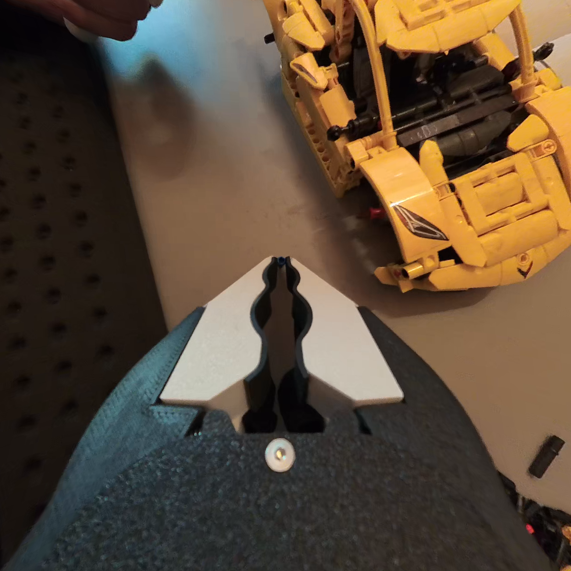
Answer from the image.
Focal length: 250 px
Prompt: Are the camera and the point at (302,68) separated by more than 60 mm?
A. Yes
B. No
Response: A

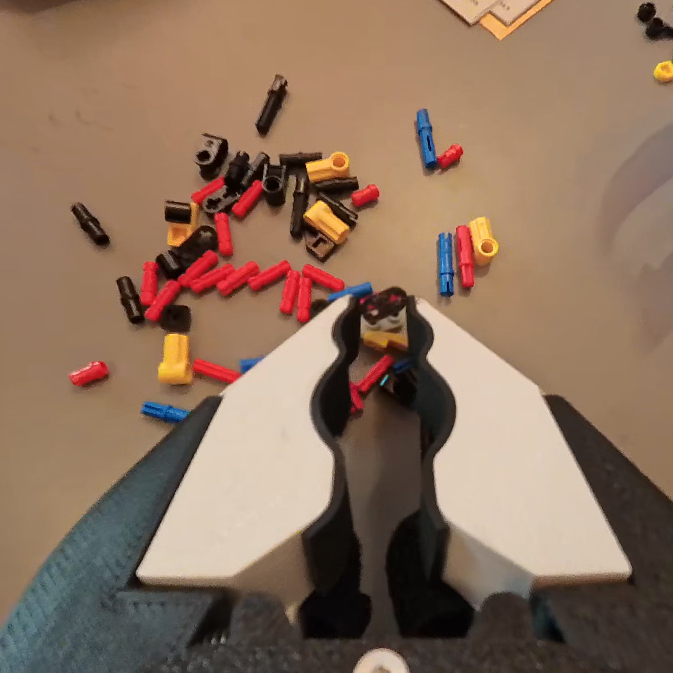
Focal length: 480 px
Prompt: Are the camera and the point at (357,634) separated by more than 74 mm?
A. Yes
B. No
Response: A

